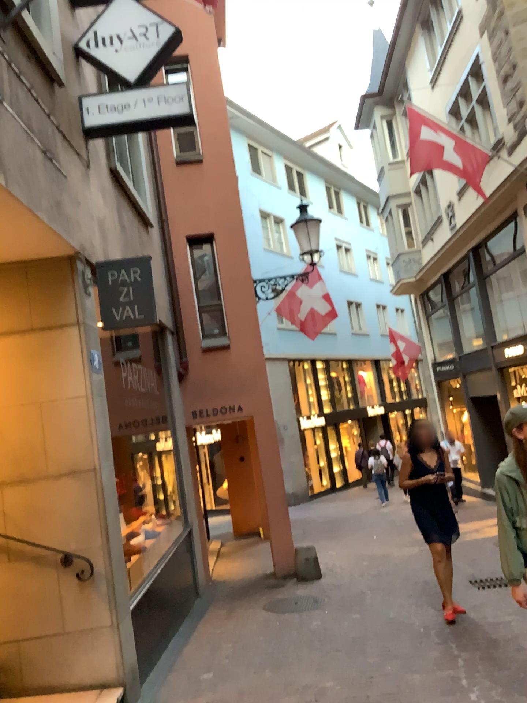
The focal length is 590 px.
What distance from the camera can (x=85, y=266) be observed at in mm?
4180

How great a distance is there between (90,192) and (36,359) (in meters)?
1.34

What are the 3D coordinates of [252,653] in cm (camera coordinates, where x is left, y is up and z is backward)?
(8, -244, -463)

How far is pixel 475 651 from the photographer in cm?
408

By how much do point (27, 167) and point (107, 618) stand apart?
2.82 metres

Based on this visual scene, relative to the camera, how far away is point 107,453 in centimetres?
408

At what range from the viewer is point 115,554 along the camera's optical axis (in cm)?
389

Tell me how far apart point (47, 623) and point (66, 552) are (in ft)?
1.48

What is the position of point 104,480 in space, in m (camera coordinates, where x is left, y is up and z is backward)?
(1.06, -0.92, -3.95)

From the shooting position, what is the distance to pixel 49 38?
13.0 feet

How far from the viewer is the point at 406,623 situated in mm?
4750

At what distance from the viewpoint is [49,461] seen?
3.95m

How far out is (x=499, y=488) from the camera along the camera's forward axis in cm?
305

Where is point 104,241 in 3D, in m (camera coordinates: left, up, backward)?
(1.19, 0.77, -4.44)

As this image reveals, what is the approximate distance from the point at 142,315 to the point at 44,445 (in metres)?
1.10

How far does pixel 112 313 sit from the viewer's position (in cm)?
423
